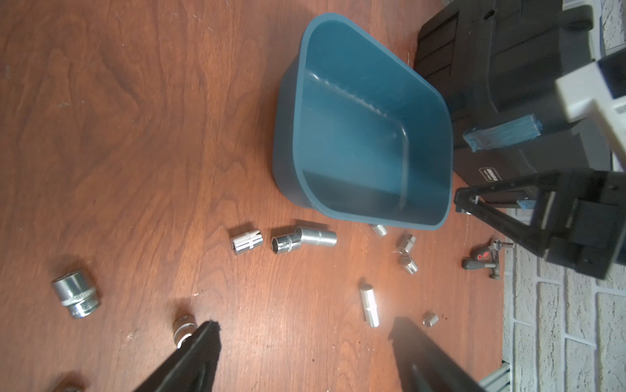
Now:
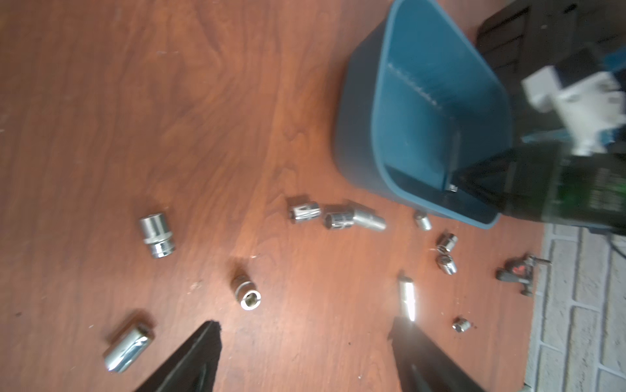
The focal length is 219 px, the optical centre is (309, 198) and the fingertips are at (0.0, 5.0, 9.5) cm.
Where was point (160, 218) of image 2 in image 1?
[76, 277]
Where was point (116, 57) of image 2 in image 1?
[10, 116]
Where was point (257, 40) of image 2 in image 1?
[176, 77]
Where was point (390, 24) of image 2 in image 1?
[303, 53]
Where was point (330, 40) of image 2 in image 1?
[259, 65]
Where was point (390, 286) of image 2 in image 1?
[352, 296]
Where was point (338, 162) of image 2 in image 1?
[280, 186]
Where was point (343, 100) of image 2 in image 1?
[276, 124]
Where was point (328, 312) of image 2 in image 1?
[286, 334]
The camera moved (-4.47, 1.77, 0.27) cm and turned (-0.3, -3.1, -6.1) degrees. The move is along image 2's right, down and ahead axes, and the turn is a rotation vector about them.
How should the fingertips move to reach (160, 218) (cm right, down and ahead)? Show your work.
In image 1: (76, 277)
Lens distortion: small
Without the rotation = (76, 277) rotated by (0.3, 3.1, 6.1) degrees = (94, 248)
Parallax in x = 94 - 160 = -66 px
Pixels from centre = 94 - 309 = -215 px
Depth = (focal length · move right - pixels from centre · move ahead) / parallax = (219 · (-4.47) - (-215) · 0.27) / (-66) = (-978.93 - (-58.05)) / (-66) = -920.88 / (-66) = 14.0 cm
Right of the camera = (x - centre x) · depth / focal length = (160 - 309) · 14.0 / 219 = -9.5 cm
Down from the camera = (y - centre y) · depth / focal length = (218 - 198) · 14.0 / 219 = 1.3 cm
Offset = (right, down, depth) - fingertips = (-9.5, 1.3, 14.0) - (0.0, 5.0, 9.5) = (-9.5, -3.7, 4.5) cm
Between the fingers? no
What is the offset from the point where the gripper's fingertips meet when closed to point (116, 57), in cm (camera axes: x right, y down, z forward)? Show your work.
In image 1: (10, 116)
Lens distortion: small
Without the rotation = (10, 116) rotated by (0.3, 3.1, 6.1) degrees = (50, 91)
Parallax in x = 50 - 116 = -66 px
Pixels from centre = 50 - 309 = -259 px
Depth = (focal length · move right - pixels from centre · move ahead) / parallax = (219 · (-4.47) - (-259) · 0.27) / (-66) = (-978.93 - (-69.93)) / (-66) = -909 / (-66) = 13.8 cm
Right of the camera ≈ -12.2 cm
Down from the camera ≈ -8.3 cm
Offset = (right, down, depth) - fingertips = (-12.2, -8.3, 13.8) - (0.0, 5.0, 9.5) = (-12.2, -13.3, 4.3) cm
Between the fingers? no
